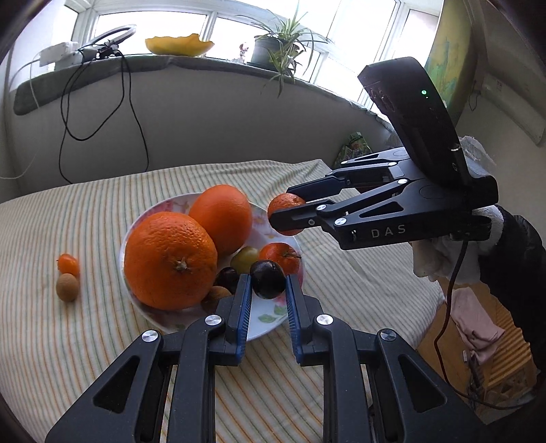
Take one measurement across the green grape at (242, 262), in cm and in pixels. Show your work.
Real span ≈ 2.7 cm
Endpoints: (236, 271), (253, 248)
Span in the image = √((253 − 236)² + (271 − 248)²) = 29 px
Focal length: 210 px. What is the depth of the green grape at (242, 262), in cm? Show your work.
Depth = focal length × real span ÷ span in the image = 210 × 2.7 ÷ 29 = 19.6 cm
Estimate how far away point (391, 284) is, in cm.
26.7
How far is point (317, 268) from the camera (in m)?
0.250
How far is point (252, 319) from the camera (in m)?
0.155
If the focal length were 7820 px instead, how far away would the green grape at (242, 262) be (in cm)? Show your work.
Depth = focal length × real span ÷ span in the image = 7820 × 2.7 ÷ 29 = 728.1 cm
